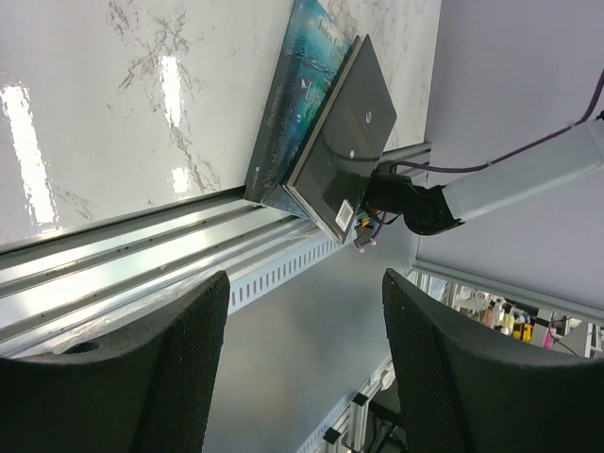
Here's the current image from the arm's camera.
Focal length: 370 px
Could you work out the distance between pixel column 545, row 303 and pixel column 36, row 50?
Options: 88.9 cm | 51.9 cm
88.9 cm
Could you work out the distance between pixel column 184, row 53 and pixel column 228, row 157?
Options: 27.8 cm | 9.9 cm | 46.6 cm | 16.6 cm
9.9 cm
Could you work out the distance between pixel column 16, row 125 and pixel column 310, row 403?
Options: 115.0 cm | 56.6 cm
56.6 cm
